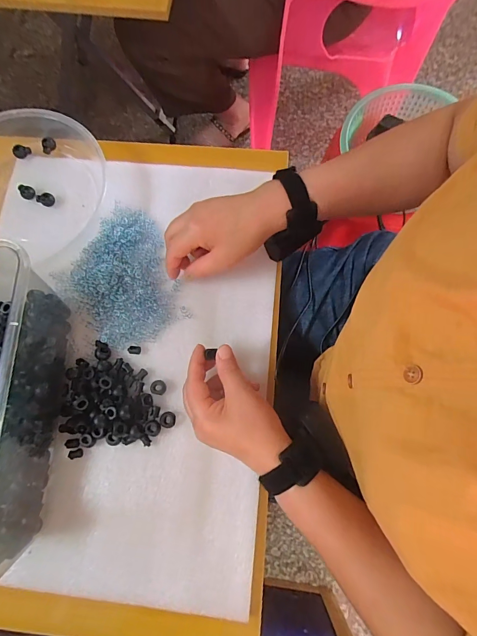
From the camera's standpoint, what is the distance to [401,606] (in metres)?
0.277

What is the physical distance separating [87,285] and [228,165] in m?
0.245

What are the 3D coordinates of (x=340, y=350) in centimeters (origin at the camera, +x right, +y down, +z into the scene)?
(10.0, 3.2, 34.2)

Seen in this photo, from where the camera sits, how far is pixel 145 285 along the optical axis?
426 mm

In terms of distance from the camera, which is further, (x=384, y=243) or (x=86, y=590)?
(x=384, y=243)

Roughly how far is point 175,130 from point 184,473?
3.176 feet

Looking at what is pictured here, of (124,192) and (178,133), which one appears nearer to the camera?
(124,192)

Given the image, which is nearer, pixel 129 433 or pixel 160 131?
pixel 129 433

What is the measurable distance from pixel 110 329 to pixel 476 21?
142.6cm

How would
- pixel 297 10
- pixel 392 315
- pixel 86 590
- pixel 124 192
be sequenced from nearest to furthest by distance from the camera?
pixel 392 315
pixel 86 590
pixel 124 192
pixel 297 10

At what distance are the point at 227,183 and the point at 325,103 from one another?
2.569 ft

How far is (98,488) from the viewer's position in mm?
380

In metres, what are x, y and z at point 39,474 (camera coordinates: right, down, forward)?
(-0.207, 0.163, 0.359)

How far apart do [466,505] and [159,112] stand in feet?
3.515

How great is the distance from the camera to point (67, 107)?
1017mm

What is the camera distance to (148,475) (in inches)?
15.04

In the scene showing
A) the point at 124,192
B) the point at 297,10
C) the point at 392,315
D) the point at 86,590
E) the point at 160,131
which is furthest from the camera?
the point at 160,131

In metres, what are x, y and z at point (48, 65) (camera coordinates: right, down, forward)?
(-0.572, -0.762, 1.035)

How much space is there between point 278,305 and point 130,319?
181mm

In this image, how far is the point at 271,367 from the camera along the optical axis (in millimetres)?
410

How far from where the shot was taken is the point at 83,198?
18.11 inches

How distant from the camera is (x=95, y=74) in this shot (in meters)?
1.030

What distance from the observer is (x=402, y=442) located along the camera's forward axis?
8.48 inches
